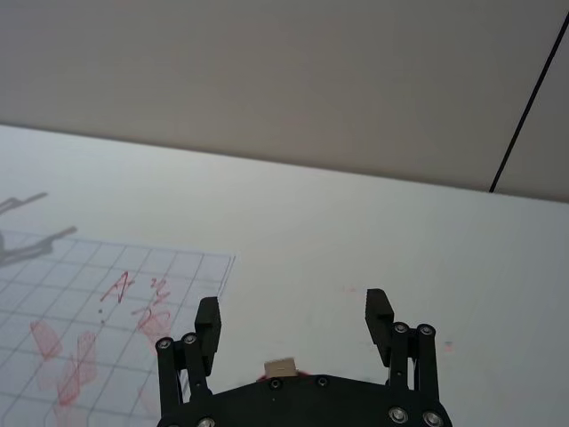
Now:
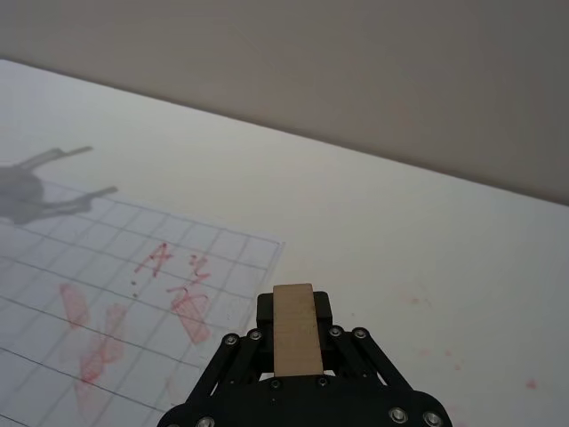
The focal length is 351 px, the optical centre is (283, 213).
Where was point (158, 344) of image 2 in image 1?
[128, 361]
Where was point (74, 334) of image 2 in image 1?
[48, 364]
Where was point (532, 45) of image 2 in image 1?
[419, 64]
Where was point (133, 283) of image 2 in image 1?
[100, 311]
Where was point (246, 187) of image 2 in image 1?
[197, 211]
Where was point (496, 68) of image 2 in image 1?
[396, 84]
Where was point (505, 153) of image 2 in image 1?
[419, 153]
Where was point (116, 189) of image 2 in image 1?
[75, 229]
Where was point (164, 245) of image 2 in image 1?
[125, 273]
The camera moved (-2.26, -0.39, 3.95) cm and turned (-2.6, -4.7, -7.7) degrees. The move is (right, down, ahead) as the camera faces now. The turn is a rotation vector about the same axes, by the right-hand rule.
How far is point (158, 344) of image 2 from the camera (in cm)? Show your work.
Same point in image 1: (128, 361)
Lens distortion: small
Without the rotation = (128, 361) rotated by (2.6, 4.7, 7.7) degrees = (147, 319)
Disparity in y = 319 - 344 = -25 px
Pixels from centre = 319 - 213 = 106 px
Depth = (focal length * move down - pixels from centre * move ahead) / disparity = (351 * (-0.39) - 106 * 3.95) / (-25) = (-136.89 - 418.7) / (-25) = -555.59 / (-25) = 22.2 cm
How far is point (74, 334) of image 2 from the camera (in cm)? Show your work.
Same point in image 1: (48, 364)
Lens distortion: small
Without the rotation = (48, 364) rotated by (2.6, 4.7, 7.7) degrees = (75, 310)
Disparity in y = 310 - 334 = -24 px
Pixels from centre = 310 - 213 = 97 px
Depth = (focal length * move down - pixels from centre * move ahead) / disparity = (351 * (-0.39) - 97 * 3.95) / (-24) = (-136.89 - 383.15) / (-24) = -520.04 / (-24) = 21.7 cm
